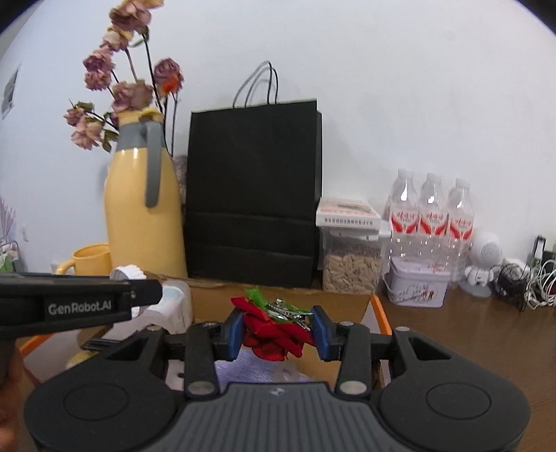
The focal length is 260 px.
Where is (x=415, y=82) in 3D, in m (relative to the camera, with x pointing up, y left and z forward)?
(0.345, -0.281, 0.393)

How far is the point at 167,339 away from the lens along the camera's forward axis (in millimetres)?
89

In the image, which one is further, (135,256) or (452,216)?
(452,216)

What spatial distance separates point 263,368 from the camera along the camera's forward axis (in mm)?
205

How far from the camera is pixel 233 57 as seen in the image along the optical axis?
1.529 ft

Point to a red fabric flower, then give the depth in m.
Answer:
(271, 333), 0.129 m

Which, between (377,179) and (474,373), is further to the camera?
(377,179)

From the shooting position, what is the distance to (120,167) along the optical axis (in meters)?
0.335

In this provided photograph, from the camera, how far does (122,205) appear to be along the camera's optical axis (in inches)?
13.40

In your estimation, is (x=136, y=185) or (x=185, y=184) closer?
(x=136, y=185)

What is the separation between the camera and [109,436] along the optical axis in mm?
33

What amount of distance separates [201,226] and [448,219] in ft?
1.587

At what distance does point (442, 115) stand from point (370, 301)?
0.425 metres

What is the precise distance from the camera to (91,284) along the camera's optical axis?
93 mm

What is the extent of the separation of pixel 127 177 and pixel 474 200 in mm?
655

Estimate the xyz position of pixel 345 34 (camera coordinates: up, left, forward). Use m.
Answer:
(0.463, -0.144, 0.393)

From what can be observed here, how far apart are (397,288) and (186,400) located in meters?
0.411

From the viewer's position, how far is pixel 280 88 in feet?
1.541
